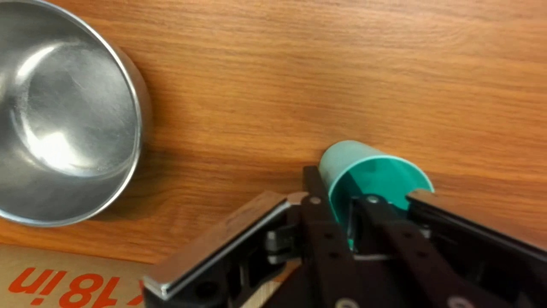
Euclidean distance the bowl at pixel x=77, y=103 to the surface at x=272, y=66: 13.6 cm.
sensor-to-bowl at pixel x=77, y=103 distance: 21.5 cm.
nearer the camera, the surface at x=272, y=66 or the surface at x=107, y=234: The surface at x=272, y=66.
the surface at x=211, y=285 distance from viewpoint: 8.7 cm.
